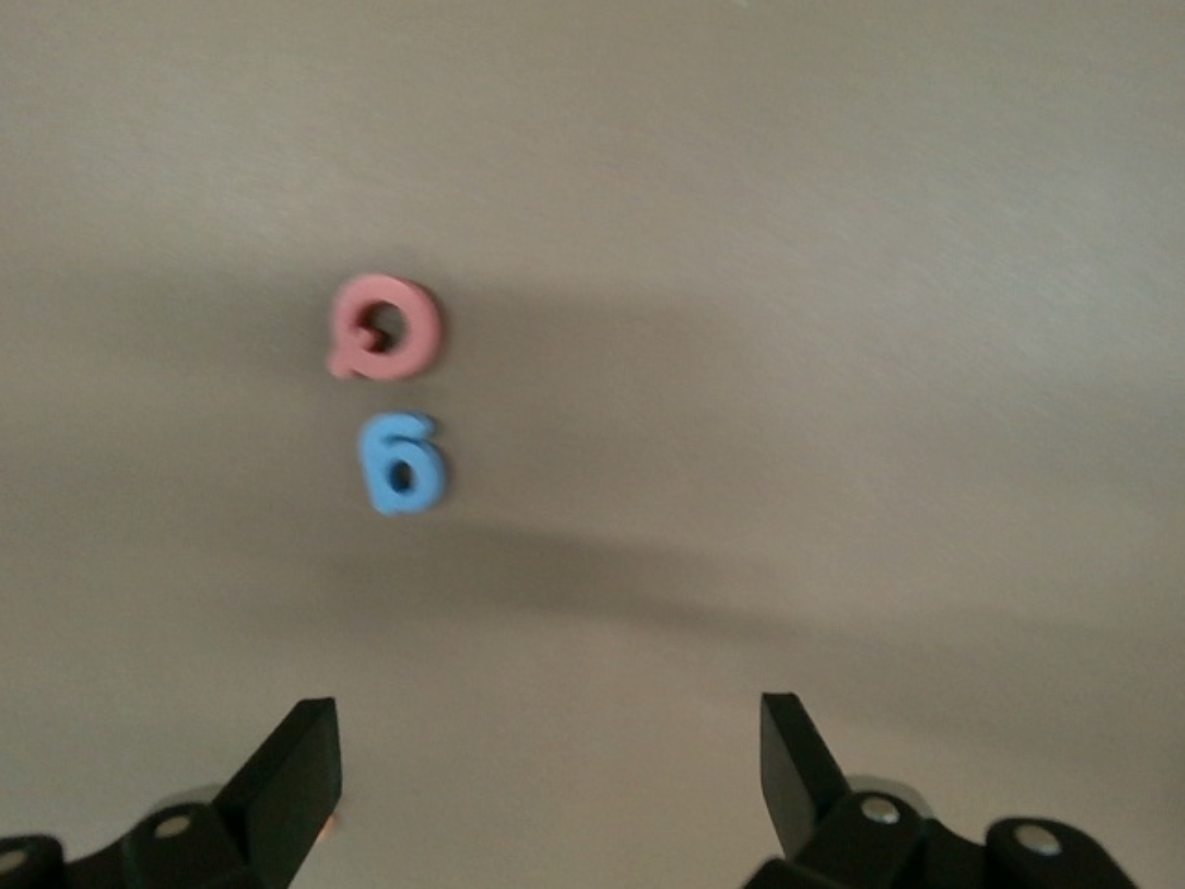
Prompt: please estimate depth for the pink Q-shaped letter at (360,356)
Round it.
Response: 9in

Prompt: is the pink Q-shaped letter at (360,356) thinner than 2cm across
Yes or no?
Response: No

